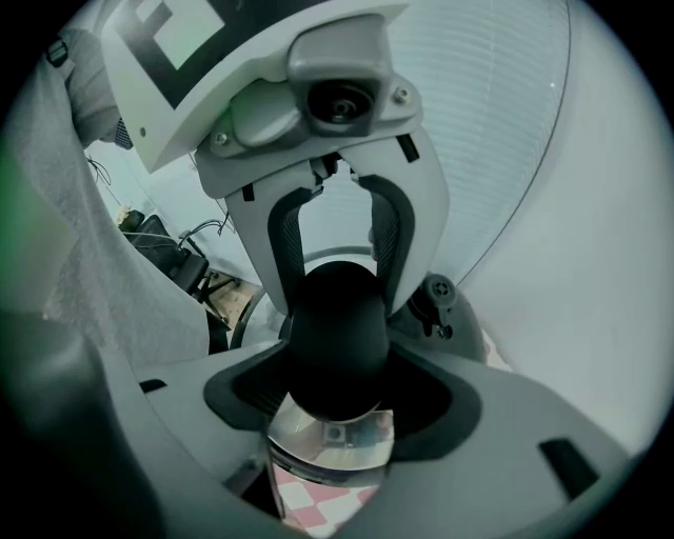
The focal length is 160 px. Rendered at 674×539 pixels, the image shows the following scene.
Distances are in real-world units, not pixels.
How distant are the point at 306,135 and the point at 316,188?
1.16 inches

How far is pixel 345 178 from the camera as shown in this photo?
1.264 ft

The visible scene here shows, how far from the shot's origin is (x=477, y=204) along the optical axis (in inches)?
12.42

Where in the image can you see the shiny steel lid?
(332, 444)

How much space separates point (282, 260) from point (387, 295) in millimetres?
77

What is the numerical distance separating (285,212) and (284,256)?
3.0 cm

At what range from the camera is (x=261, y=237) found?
9.6cm

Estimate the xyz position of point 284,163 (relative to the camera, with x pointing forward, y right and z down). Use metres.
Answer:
(0.073, -0.028, -0.054)

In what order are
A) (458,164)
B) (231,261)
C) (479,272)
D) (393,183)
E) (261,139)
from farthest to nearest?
1. (231,261)
2. (479,272)
3. (458,164)
4. (393,183)
5. (261,139)

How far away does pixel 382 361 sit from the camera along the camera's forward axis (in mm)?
73

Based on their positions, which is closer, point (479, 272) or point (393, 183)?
point (393, 183)

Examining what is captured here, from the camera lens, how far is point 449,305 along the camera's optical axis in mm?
103

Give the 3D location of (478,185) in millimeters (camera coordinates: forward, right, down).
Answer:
(281, 330, -192)

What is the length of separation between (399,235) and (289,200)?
71 mm

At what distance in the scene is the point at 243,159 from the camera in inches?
2.71

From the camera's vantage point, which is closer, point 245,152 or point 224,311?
point 245,152

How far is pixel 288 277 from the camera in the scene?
112 mm

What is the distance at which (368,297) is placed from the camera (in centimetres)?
9.8
